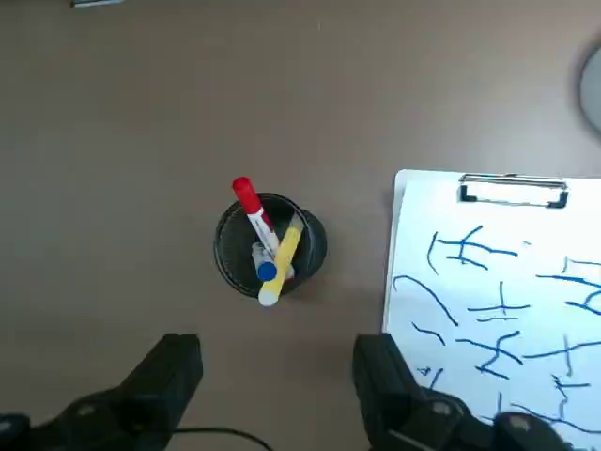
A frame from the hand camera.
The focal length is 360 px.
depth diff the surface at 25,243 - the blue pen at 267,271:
20.6 centimeters
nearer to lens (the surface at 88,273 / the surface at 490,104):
the surface at 490,104
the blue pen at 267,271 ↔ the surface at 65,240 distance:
34.1 centimeters
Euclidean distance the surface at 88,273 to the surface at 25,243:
10.7 centimeters
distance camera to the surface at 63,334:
46.0 centimeters
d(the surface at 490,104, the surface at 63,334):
56.8 centimeters
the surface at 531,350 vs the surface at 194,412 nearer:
the surface at 531,350
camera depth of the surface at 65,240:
46.5 centimeters
